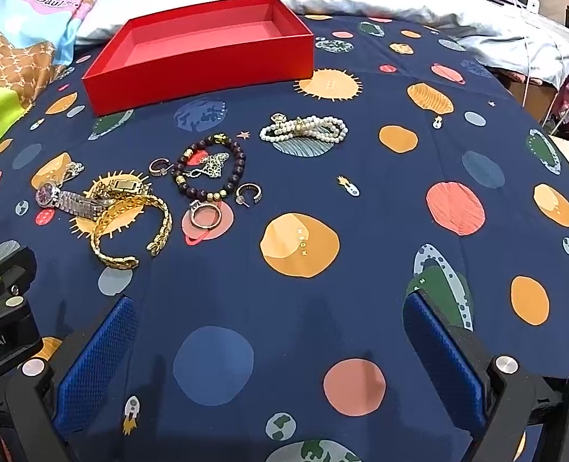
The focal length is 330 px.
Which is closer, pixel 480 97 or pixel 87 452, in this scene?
pixel 87 452

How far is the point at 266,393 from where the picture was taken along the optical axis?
0.481 feet

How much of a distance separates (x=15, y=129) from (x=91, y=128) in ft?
0.521

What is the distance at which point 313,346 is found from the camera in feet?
0.526

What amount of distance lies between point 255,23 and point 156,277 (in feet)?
1.463

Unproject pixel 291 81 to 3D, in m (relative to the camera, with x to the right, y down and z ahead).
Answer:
(0.008, -0.155, 0.319)

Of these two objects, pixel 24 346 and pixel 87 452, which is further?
pixel 87 452

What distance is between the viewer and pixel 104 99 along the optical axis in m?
0.287

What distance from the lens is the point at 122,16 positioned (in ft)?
1.497

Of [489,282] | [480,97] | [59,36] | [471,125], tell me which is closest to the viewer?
[489,282]

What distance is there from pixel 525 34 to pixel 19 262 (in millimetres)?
855

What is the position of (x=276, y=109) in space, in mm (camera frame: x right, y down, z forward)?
(-7, -111, 288)

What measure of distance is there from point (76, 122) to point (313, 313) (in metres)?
0.323

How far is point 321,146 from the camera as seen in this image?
0.834 ft

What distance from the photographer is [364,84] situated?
0.314 m

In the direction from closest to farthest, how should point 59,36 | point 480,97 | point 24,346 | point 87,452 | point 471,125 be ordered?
point 24,346
point 87,452
point 471,125
point 480,97
point 59,36

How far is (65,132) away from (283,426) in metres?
0.345

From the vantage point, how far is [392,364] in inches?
5.98

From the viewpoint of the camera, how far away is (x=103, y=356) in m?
0.083

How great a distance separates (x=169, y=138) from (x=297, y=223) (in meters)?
0.147

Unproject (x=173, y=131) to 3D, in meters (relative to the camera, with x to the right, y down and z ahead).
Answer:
(-0.099, -0.088, 0.273)

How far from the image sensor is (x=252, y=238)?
203 mm

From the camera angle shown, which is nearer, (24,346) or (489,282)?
(24,346)
